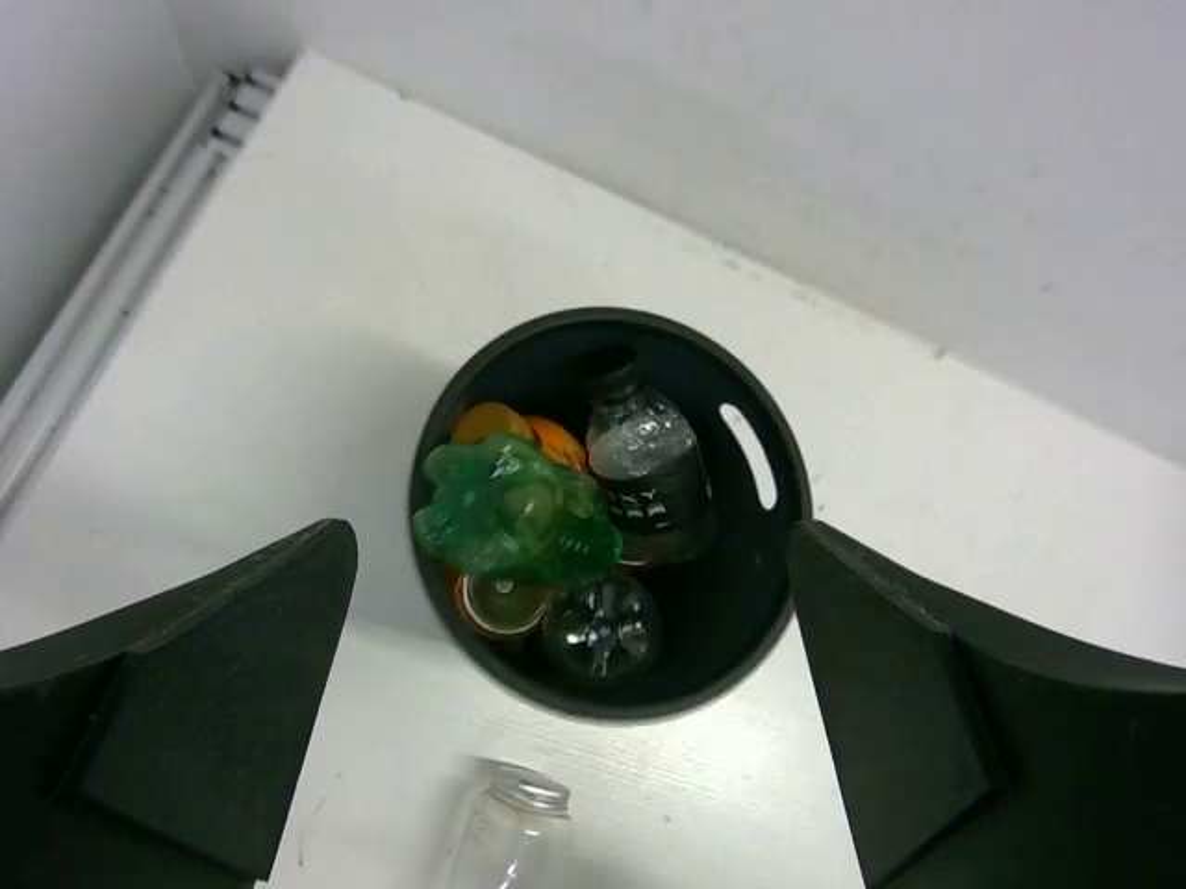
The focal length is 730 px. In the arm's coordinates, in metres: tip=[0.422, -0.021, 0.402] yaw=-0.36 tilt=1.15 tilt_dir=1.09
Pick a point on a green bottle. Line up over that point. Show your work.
Green bottle: pixel (512, 513)
Spot straight below the gripper: (479, 591)
Error right in the image ≈ 0.007 m
Error up in the image ≈ 0.026 m
Image right, in the arm's axes = (cos(yaw), sin(yaw)) = (cos(-0.36), sin(-0.36)) = (0.936, -0.352)
Image up, in the arm's axes = (-sin(yaw), cos(yaw)) = (0.352, 0.936)
Move = error right × image right + error up × image up = 0.007 × (0.936, -0.352) + 0.026 × (0.352, 0.936) = (0.016, 0.022) m
Goal = tip + move = (0.422, -0.021) + (0.016, 0.022) = (0.438, 0.001) m
Length of the move = √(0.016² + 0.022²) = 0.027 m
Lined up already (within 0.02 m)? 0.027 ≥ 0.02, so no
